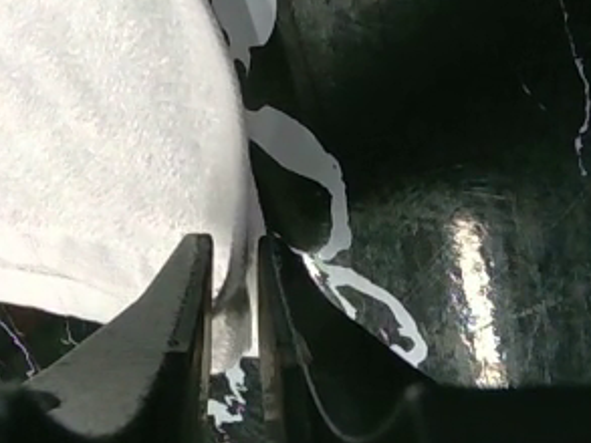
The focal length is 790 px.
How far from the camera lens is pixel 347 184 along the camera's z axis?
14.2 centimetres

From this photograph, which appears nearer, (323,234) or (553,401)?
(553,401)

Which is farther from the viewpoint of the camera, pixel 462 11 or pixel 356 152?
pixel 356 152

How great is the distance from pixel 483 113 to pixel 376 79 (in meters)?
0.02

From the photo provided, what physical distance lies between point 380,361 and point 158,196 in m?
0.08

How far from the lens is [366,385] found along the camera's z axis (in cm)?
8.1

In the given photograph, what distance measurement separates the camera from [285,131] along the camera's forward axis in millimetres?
141

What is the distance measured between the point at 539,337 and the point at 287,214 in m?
0.05

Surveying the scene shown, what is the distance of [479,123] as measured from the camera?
121mm

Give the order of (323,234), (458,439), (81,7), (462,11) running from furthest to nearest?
(323,234) → (81,7) → (462,11) → (458,439)

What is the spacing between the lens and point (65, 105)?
0.15 metres

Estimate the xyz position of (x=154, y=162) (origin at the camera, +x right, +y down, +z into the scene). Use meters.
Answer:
(-0.028, -0.012, 0.154)

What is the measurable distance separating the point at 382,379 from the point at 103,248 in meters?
0.11

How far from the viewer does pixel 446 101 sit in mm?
121

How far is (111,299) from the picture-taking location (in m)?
0.20

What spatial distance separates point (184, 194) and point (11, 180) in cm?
5.2

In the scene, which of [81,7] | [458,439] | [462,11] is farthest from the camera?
[81,7]

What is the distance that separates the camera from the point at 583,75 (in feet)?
0.36

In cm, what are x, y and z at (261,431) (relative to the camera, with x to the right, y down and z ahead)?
(-1.0, 5.6, 21.7)

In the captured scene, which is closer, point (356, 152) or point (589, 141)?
point (589, 141)

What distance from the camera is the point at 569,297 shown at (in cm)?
13.6

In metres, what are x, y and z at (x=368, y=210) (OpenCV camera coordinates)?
(0.013, -0.002, 0.144)
